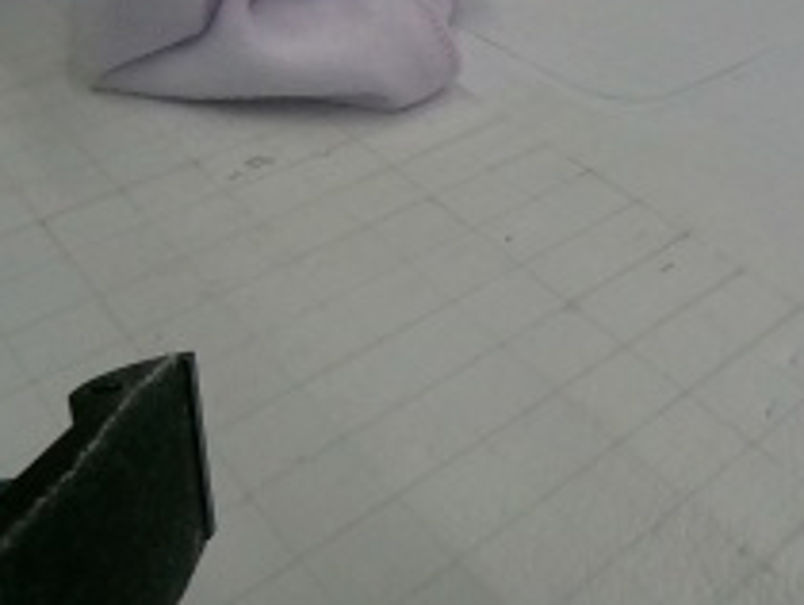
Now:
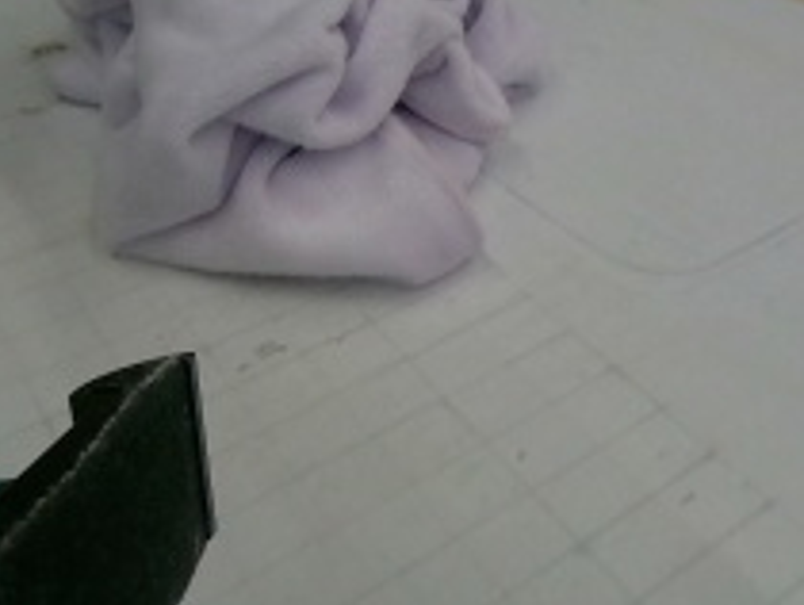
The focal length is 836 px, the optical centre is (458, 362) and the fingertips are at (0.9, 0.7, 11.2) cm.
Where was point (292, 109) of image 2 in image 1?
out of view
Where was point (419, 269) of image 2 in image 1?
[401, 88]
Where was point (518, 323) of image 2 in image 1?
[497, 137]
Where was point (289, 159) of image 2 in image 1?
out of view
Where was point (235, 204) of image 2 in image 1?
[218, 28]
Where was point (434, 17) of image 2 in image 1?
out of view
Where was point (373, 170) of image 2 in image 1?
out of view
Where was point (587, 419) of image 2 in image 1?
[568, 209]
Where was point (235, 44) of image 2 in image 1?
out of view
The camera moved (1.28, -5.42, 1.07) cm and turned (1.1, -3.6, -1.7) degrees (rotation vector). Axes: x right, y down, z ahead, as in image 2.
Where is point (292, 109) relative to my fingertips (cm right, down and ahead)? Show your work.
In image 1: out of view, so can't triangulate
Depth: about 24.8 cm
Right of the camera = (x - centre x) * depth / focal length = (292 - 458) * 24.8 / 836 = -4.9 cm
Down from the camera = (y - centre y) * depth / focal length = (109 - 362) * 24.8 / 836 = -7.5 cm
From the fingertips = (right, down, depth) - fingertips = (-4.9, -7.5, 24.8) - (0.9, 0.7, 11.2) = (-5.8, -8.2, 13.6) cm
Between the fingers? no
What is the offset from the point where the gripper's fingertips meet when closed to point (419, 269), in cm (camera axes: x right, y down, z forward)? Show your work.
In image 1: (401, 88)
Lens distortion: small
Corrected for the turn = (401, 88) rotated by (-1.1, 3.6, 1.7) degrees = (462, 105)
Parallax in y = 105 - 269 = -164 px
Pixels from centre = 105 - 362 = -257 px
Depth = (focal length * move down - pixels from centre * move ahead) / parallax = (836 * (-5.42) - (-257) * 1.07) / (-164) = (-4531.12 - (-274.99)) / (-164) = -4256.13 / (-164) = 26.0 cm
Right of the camera = (x - centre x) * depth / focal length = (419 - 458) * 26.0 / 836 = -1.2 cm
Down from the camera = (y - centre y) * depth / focal length = (269 - 362) * 26.0 / 836 = -2.9 cm
From the fingertips = (right, down, depth) - fingertips = (-1.2, -2.9, 26.0) - (0.9, 0.7, 11.2) = (-2.1, -3.6, 14.8) cm
Between the fingers? no
